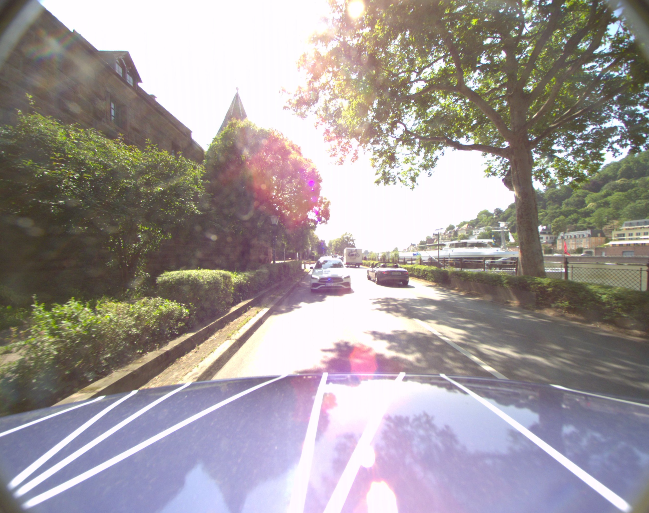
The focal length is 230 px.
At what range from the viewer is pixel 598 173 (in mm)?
13753

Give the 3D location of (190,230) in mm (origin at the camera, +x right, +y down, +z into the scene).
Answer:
(-4736, -1013, 8000)

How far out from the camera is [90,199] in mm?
5575

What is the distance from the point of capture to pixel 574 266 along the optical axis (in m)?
9.42

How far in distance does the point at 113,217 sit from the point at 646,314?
11837 mm

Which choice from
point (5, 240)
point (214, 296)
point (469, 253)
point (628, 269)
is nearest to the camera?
point (214, 296)

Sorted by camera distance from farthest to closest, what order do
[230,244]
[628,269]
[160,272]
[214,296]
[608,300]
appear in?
[230,244], [160,272], [628,269], [608,300], [214,296]

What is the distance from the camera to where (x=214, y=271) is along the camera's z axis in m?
16.5

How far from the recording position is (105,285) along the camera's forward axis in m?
8.98

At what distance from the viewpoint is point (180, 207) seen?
866 cm

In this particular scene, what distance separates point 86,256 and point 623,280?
703 inches

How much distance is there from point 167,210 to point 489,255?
34.1m

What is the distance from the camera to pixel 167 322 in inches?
129

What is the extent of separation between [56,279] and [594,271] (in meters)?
19.3

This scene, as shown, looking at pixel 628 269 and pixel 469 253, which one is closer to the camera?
pixel 628 269

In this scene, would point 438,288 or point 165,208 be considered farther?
point 438,288

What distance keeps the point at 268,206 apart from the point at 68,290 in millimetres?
8847

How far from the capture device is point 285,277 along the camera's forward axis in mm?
13247

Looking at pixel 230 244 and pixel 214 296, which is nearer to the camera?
pixel 214 296

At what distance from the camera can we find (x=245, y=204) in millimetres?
12550

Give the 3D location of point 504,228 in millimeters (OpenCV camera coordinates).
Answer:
(23917, -4115, 30469)

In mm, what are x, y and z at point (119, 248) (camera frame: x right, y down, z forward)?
(-7007, -372, 7748)

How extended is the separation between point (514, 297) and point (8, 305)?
1353 cm
